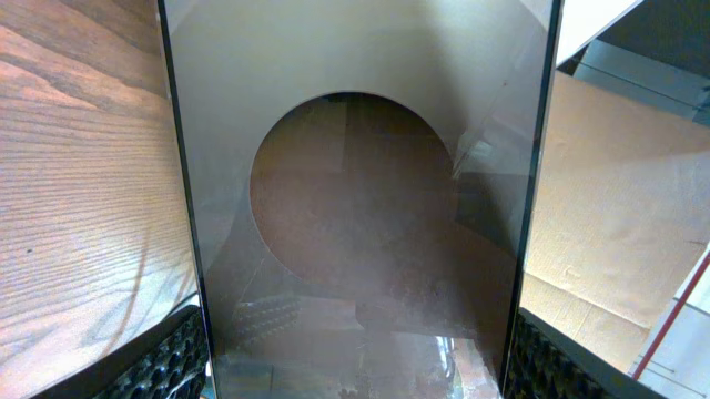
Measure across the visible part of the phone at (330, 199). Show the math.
Physical span ≈ 8.0 cm
Endpoints: (188, 199), (533, 199)
Apparent span = 533 − 188 = 345 px
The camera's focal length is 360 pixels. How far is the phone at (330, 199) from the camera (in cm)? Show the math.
Distance = focal length × physical span ÷ apparent span = 360 × 8.0 ÷ 345 = 8.3 cm
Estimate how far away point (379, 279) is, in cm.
8.7
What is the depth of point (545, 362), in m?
0.078
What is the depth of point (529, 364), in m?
0.084
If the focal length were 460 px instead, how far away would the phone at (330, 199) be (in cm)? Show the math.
Distance = focal length × physical span ÷ apparent span = 460 × 8.0 ÷ 345 = 10.7 cm
